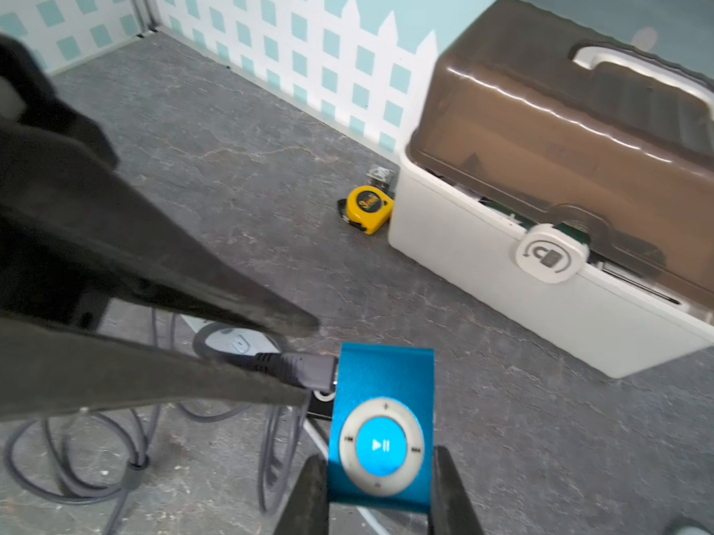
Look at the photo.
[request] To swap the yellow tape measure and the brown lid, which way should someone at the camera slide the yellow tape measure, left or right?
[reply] right
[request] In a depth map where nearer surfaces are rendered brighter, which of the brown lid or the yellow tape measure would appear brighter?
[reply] the brown lid
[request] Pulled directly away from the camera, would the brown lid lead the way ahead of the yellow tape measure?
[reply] no
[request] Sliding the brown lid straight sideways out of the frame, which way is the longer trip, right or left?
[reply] left
